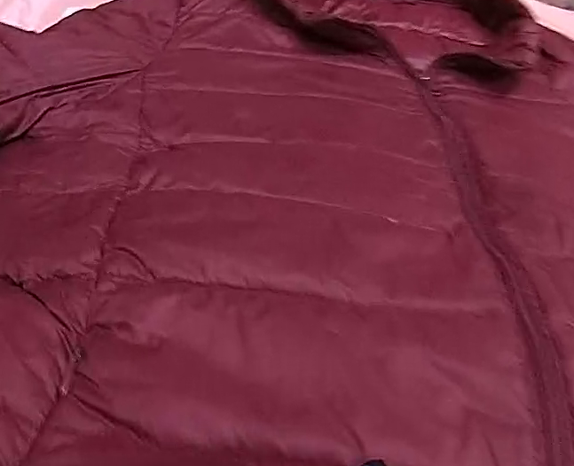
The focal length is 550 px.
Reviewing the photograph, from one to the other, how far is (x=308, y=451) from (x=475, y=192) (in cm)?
18.7

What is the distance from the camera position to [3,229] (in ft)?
0.723

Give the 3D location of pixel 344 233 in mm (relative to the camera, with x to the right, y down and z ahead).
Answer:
(25, 0, 232)

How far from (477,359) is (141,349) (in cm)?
12.0

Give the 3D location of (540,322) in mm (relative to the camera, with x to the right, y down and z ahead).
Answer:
(106, 31, 204)

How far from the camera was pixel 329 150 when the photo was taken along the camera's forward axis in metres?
0.288

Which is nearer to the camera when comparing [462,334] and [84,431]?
[84,431]

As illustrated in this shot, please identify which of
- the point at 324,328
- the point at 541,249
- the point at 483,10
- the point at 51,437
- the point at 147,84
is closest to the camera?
the point at 51,437

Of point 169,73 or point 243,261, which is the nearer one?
point 243,261

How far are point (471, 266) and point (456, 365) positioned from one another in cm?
5.8

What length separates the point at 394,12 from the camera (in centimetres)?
45.2

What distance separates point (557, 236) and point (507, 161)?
0.225 feet

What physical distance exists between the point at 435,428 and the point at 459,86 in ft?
0.949

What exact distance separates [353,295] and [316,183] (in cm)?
7.3

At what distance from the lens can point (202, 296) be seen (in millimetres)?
197

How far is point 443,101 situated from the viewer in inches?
14.40

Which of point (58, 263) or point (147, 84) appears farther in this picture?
point (147, 84)

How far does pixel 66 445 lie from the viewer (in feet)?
0.484

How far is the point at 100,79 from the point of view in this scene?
32.7cm

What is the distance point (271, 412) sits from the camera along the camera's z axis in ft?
0.537

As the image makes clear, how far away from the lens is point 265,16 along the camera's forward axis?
41.4cm

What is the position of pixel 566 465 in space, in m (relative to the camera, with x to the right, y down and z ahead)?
(0.101, 0.071, 0.156)

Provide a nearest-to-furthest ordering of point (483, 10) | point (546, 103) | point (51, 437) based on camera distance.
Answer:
point (51, 437) < point (546, 103) < point (483, 10)
